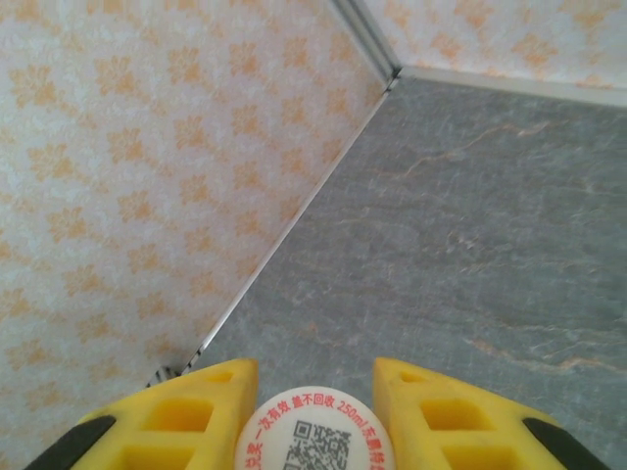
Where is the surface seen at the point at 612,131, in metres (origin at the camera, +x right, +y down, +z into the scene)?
(0.332, -0.113, 0.427)

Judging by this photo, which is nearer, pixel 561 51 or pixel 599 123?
pixel 599 123

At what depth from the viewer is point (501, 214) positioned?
0.461 m

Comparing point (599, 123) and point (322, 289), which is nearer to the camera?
point (599, 123)

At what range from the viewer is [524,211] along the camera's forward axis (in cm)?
44.6

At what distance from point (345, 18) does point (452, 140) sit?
0.957 ft

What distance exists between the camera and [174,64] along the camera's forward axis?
542 millimetres

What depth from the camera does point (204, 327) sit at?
29.65 inches

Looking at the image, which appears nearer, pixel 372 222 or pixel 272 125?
pixel 372 222

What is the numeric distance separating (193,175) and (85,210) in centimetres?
16.3

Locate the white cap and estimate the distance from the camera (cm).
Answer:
(313, 435), 7.1 cm

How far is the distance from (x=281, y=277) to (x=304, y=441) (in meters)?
0.578

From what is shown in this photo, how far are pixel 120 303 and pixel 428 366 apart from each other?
50.2 centimetres

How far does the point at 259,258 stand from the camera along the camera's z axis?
2.504ft

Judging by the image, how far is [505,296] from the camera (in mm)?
418

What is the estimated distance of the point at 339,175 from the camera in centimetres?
66.8

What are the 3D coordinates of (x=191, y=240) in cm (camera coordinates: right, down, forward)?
(-21.9, 1.5, 66.6)

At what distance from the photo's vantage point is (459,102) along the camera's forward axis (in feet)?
1.899
